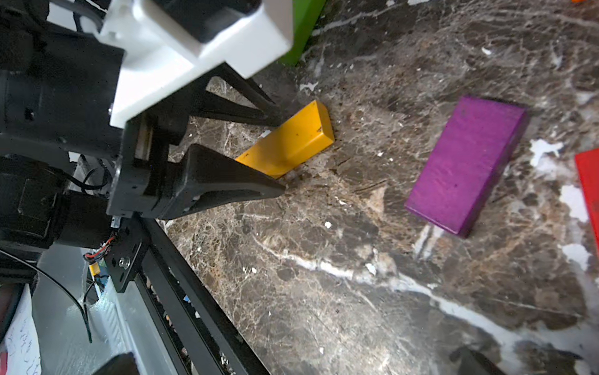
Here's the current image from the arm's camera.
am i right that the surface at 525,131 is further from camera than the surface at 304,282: no
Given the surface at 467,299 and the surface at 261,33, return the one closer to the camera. surface at 261,33
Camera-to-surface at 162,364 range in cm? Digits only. 28.0
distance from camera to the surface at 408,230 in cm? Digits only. 17.2
